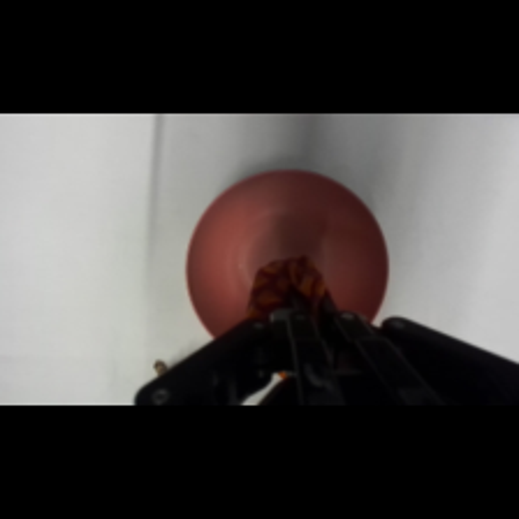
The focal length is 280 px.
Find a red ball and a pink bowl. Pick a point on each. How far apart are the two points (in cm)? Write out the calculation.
Red ball: at (290, 212), depth ≈ 28.0 cm
Pink bowl: at (232, 249), depth ≈ 28.9 cm
Gap across the image ≈ 6.9 cm
Depth gap = 28.9 - 28.0 = 0.9 cm
Distance = √(gap across the image² + depth gap²) = √(6.9² + 0.9²) = 7.0 cm
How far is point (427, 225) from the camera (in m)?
0.288
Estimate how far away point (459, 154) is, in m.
0.277
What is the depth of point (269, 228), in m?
0.288
